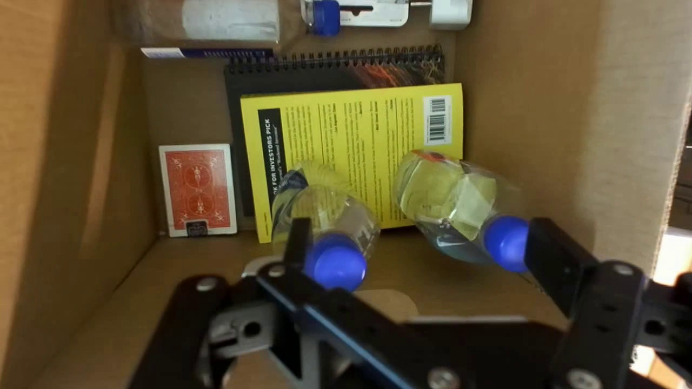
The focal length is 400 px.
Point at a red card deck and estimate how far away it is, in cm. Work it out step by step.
Location: (195, 163)
Endpoints: (194, 145), (202, 235)
Apparent span = √((202 − 194)² + (235 − 145)²) = 90 px
Actual span ≈ 9.0 cm
Depth = focal length × actual span / apparent span = 400 × 9.0 / 90 = 40.0 cm
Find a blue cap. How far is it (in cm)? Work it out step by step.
Location: (505, 236)
Endpoints: (505, 269), (506, 215)
Apparent span = √((506 − 505)² + (269 − 215)²) = 54 px
Actual span ≈ 3.2 cm
Depth = focal length × actual span / apparent span = 400 × 3.2 / 54 = 23.7 cm
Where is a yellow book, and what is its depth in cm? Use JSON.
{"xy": [352, 130], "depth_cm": 37.2}
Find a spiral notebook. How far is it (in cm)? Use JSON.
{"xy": [407, 66], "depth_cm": 39.6}
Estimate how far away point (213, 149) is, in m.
0.380
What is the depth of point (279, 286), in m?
0.108
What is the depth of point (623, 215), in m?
0.217
